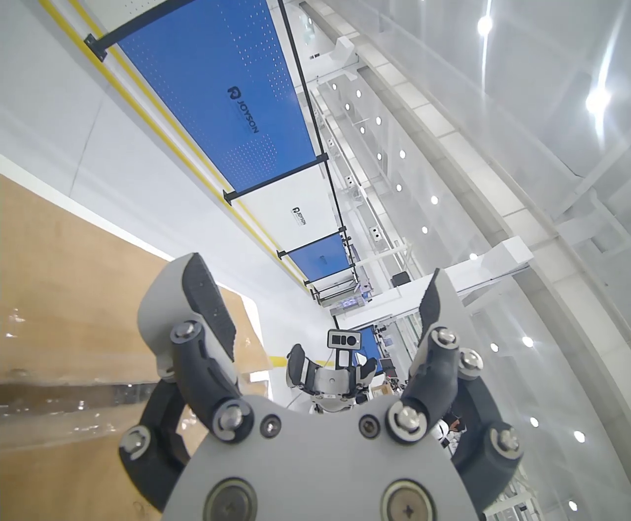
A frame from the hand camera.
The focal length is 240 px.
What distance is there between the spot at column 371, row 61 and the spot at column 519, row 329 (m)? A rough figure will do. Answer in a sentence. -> The distance of the spot at column 371, row 61 from the spot at column 519, row 329 is about 7.57 meters.
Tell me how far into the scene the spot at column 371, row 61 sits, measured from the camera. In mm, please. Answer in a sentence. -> From the lens, the spot at column 371, row 61 is about 6246 millimeters away.
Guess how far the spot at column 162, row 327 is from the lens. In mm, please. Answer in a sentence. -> From the lens, the spot at column 162, row 327 is about 79 millimeters away.
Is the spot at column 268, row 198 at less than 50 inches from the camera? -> Nope
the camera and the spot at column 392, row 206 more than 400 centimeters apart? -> Yep
